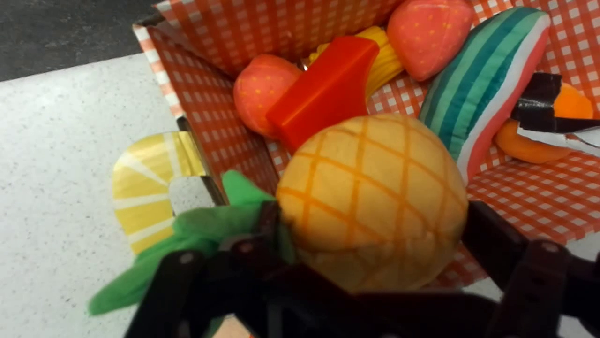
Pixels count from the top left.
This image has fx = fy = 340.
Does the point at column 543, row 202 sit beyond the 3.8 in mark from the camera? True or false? True.
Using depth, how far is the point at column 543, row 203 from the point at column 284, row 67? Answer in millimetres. 176 mm.
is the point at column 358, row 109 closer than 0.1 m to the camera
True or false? False.
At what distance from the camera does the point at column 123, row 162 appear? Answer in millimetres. 150 mm.
